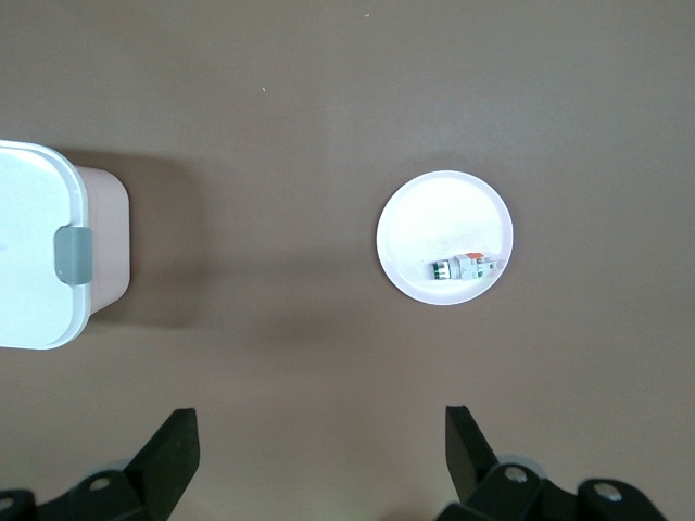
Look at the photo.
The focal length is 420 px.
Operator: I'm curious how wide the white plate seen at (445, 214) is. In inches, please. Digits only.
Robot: 7.3
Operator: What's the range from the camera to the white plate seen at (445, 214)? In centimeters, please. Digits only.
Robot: 58.2
